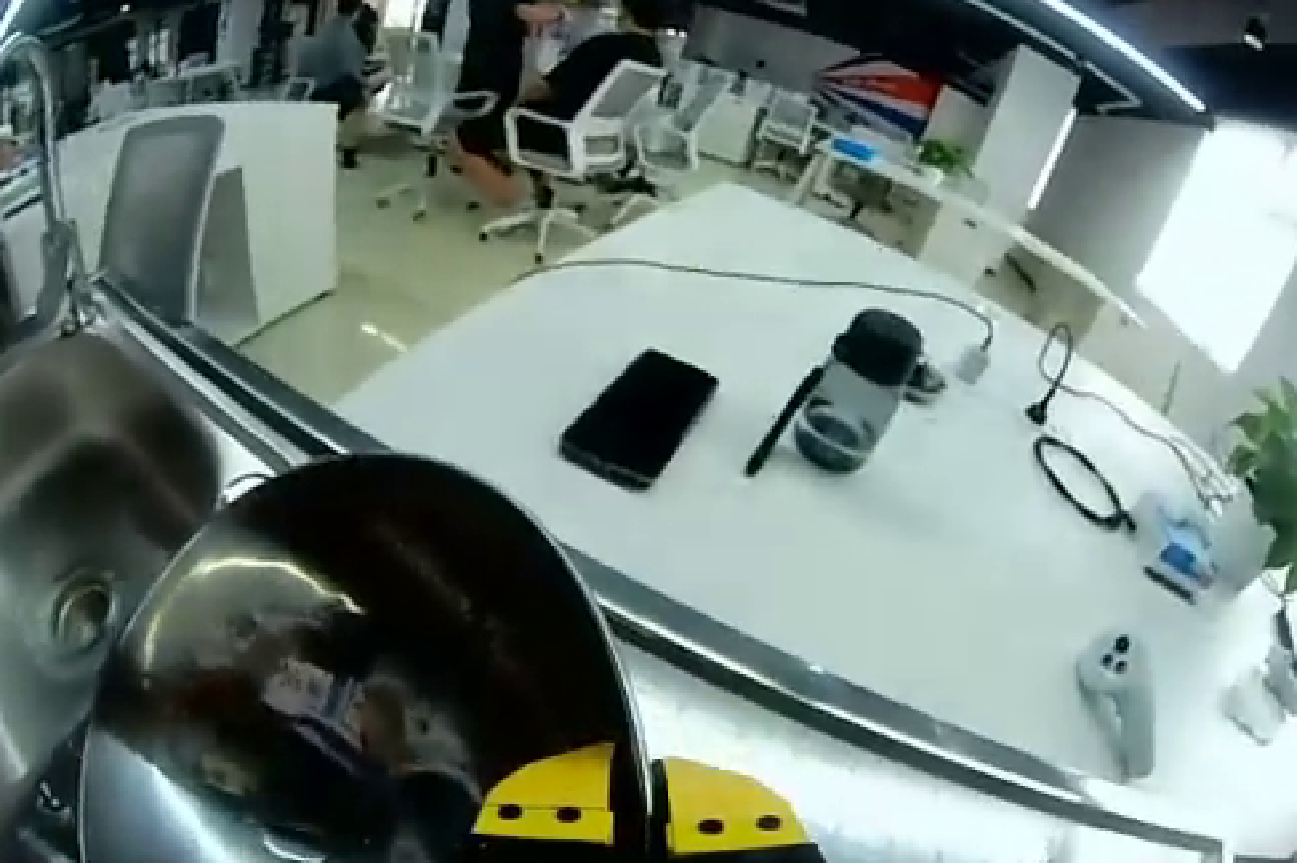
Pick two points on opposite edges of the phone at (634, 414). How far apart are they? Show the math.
Real span ≈ 7.3 cm
Edge pixels: (603, 394), (679, 443)
Apparent span = √((679 - 603)² + (443 - 394)²) = 90 px
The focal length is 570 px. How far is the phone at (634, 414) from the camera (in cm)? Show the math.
Depth = focal length × real span / apparent span = 570 × 7.3 / 90 = 46.2 cm
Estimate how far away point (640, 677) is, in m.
0.241
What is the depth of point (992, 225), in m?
2.557
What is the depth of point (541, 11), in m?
2.347
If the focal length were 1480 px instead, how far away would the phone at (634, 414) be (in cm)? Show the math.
Depth = focal length × real span / apparent span = 1480 × 7.3 / 90 = 120.0 cm
